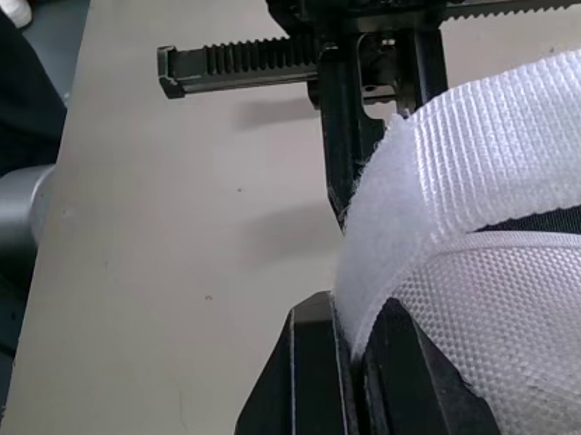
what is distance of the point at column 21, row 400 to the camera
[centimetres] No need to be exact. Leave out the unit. 17
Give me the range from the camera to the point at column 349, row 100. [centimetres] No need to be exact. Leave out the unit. 13
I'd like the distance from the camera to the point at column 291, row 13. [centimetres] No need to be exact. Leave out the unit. 15
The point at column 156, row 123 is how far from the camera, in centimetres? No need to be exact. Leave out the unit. 22
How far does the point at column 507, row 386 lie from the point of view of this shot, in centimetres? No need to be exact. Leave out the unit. 9
